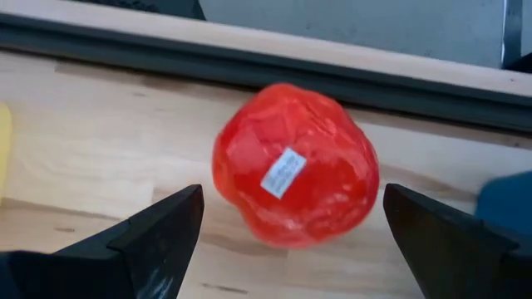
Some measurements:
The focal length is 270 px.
**Question:** how far forward along the approach axis is the red tomato relative to the finger tips
(in millimeters)
**Answer:** approximately 5 millimetres

**Question:** If the end effector should aim straight at the red tomato, what in-plane move is needed? (in millimeters)
**Answer:** 0 millimetres to the right, then 11 millimetres up

